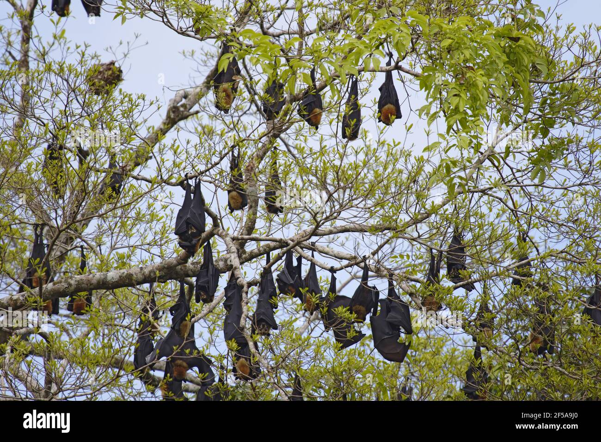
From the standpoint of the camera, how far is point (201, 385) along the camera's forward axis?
42.0 ft

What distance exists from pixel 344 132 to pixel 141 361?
381 centimetres

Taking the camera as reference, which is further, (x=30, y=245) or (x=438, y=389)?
(x=30, y=245)

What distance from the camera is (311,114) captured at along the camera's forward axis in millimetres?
14453

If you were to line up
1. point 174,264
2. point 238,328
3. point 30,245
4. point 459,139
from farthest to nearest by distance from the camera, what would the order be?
point 30,245 → point 174,264 → point 238,328 → point 459,139

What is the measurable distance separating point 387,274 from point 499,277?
4.43 ft

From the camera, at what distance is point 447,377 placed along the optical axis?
49.4 feet

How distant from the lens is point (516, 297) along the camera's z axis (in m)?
12.5

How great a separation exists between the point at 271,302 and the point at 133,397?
266 centimetres

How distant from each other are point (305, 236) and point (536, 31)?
338cm

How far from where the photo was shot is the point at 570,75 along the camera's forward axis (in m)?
13.1

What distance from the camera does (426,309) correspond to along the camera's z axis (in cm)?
1286

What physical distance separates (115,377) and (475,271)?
491 centimetres

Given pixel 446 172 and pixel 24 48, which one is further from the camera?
pixel 24 48

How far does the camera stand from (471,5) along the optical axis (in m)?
13.7

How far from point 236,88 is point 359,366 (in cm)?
505

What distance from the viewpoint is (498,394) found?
12.4m

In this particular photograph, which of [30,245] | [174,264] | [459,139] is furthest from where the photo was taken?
[30,245]

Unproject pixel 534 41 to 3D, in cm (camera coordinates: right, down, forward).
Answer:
(233, -178, 1182)

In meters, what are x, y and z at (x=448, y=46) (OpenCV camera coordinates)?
(1.51, -1.78, 12.11)

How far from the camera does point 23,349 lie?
10383 mm

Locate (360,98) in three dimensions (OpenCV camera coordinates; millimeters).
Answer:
(730, -1484, 14375)
